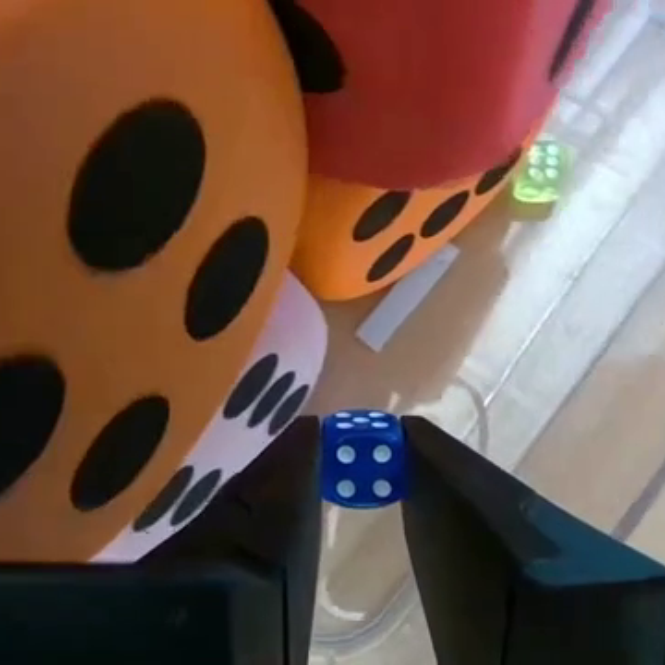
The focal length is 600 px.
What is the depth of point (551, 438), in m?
0.172
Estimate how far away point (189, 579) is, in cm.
3.5
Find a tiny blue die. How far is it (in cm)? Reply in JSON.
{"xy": [361, 459], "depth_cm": 9.9}
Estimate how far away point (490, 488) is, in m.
0.075
